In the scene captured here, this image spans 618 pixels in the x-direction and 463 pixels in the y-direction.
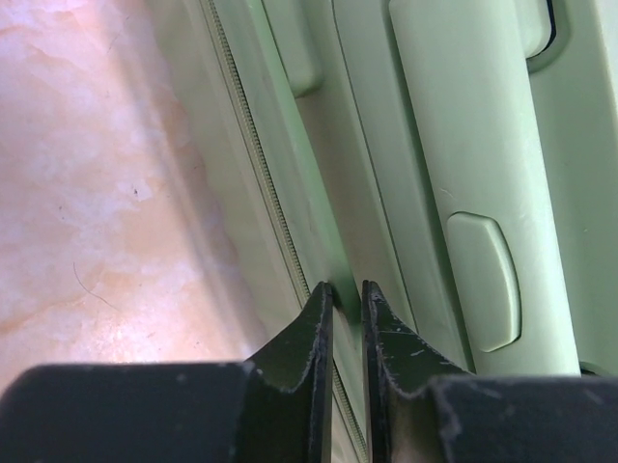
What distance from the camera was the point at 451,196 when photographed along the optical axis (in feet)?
0.392

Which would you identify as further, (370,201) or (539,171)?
(370,201)

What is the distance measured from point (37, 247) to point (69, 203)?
0.100 ft

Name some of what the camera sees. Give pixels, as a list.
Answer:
- zipper (256, 164)

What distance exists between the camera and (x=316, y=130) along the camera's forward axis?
0.158 metres

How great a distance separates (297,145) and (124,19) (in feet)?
0.679

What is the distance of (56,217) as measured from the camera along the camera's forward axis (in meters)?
0.258

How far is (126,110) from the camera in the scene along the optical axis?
0.277 m

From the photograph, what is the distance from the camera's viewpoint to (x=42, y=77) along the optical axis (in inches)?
10.02

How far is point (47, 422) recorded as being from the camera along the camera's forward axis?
0.108 feet

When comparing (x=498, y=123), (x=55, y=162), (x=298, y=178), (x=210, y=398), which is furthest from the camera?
(x=55, y=162)

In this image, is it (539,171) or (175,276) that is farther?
(175,276)

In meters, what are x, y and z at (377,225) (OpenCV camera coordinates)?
(0.025, -0.002, 0.150)

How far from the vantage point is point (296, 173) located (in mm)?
141

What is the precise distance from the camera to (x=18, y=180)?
0.249m

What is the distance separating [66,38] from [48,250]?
12.6 cm

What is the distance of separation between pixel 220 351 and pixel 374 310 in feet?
0.744

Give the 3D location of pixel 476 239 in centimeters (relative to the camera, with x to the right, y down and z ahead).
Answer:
(4.9, 0.2, 11.7)
